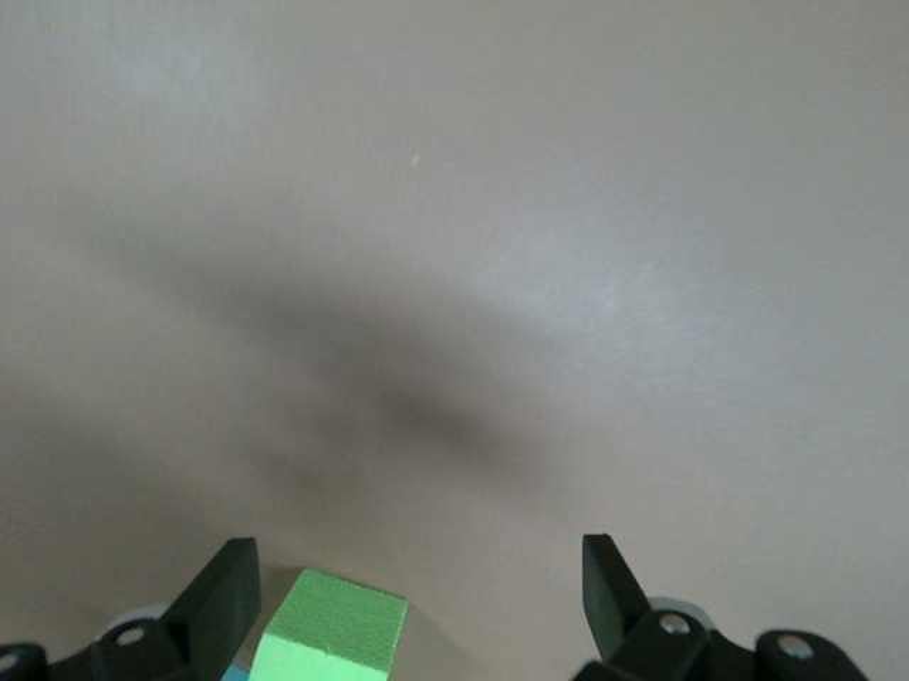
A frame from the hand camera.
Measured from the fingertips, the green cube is 126 mm away.
